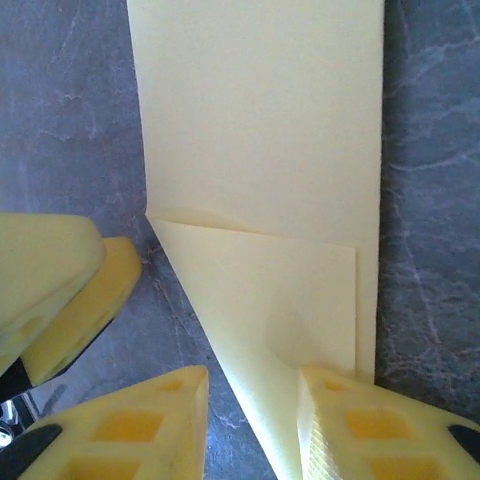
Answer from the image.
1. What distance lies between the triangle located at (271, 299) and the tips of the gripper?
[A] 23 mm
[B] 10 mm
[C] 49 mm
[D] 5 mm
A
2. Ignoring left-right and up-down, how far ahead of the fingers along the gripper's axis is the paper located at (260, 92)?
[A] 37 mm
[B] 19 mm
A
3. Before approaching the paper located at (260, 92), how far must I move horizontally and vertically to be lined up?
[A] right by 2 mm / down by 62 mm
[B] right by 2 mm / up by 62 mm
B
